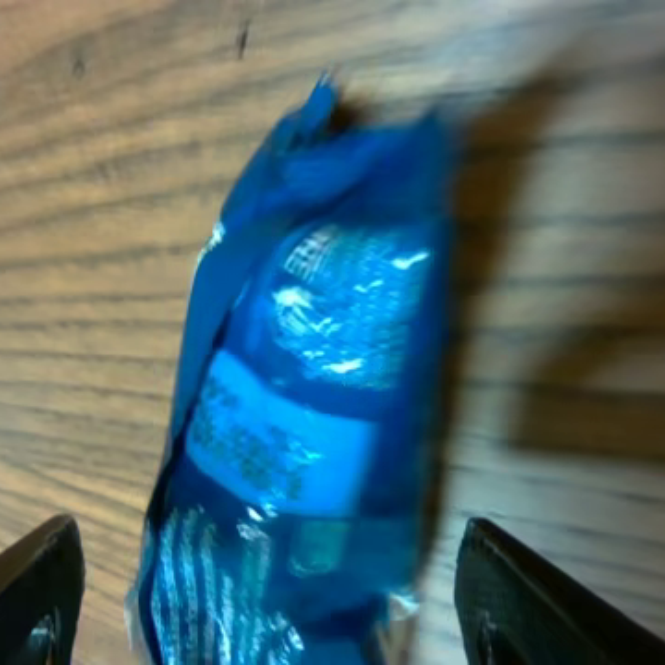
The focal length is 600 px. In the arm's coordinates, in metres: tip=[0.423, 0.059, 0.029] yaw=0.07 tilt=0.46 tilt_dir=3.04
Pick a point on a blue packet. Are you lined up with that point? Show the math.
Blue packet: pixel (309, 407)
Spot straight below the gripper: (270, 540)
Offset right in the image ≈ 0.005 m
Offset up in the image ≈ 0.024 m
Image right, in the arm's axes = (cos(yaw), sin(yaw)) = (cos(0.07), sin(0.07)) = (0.998, 0.070)
Image up, in the arm's axes = (-sin(yaw), cos(yaw)) = (-0.070, 0.998)
Move = offset right × image right + offset up × image up = 0.005 × (0.998, 0.070) + 0.024 × (-0.070, 0.998) = (0.003, 0.024) m
New position = tip + move = (0.423, 0.059) + (0.003, 0.024) = (0.426, 0.083) m
Length of the move = √(0.003² + 0.024²) = 0.024 m
Lined up (within 0.02 m)? 0.024 ≥ 0.02, so no
